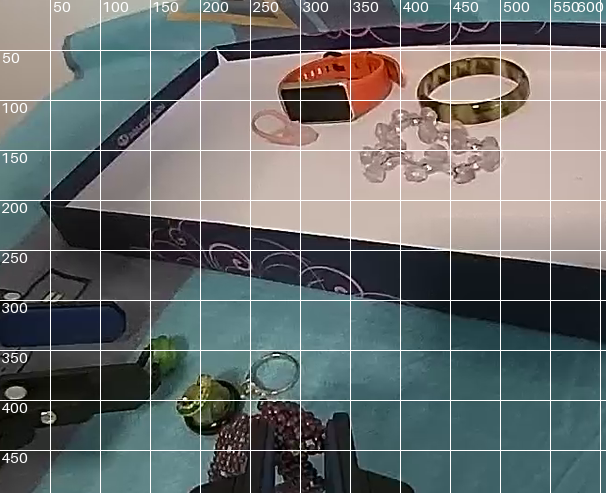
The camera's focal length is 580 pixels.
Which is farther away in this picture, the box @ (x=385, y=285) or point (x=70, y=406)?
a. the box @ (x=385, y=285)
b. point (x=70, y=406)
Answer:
a.
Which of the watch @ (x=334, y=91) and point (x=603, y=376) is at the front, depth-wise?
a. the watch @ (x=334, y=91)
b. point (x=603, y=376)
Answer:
b.
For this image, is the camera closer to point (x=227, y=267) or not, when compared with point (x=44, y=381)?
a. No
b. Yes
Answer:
a.
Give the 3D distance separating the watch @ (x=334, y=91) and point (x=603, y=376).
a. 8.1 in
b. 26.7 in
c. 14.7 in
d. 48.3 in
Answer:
a.
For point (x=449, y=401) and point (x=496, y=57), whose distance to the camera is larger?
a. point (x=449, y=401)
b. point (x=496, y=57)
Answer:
b.
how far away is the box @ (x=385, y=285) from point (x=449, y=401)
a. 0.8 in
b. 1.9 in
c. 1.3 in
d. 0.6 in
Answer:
b.
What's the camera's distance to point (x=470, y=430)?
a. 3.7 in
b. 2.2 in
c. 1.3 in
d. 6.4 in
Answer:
d.
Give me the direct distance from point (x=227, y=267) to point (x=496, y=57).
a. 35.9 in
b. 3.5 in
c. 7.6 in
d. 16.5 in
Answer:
c.
